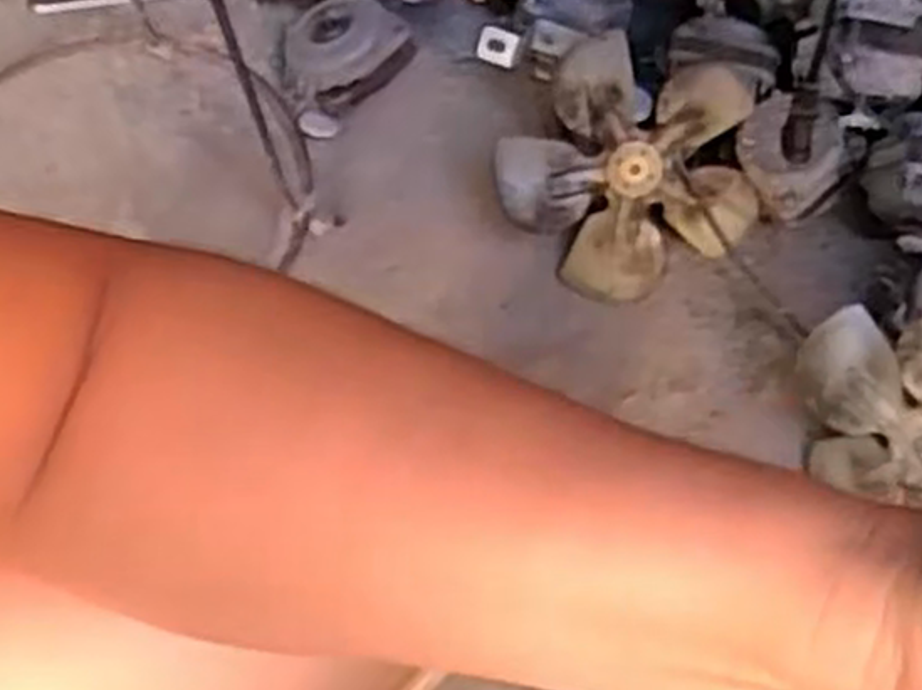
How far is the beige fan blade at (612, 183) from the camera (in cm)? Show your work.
Opposite edges: (621, 31), (621, 303)
Physical size: about 18.9 cm
Size in pixels = 303 - 31 = 272 px
Focal length: about 1320 px
Depth = focal length * physical size / size in pixels = 1320 * 18.9 / 272 = 91.7 cm
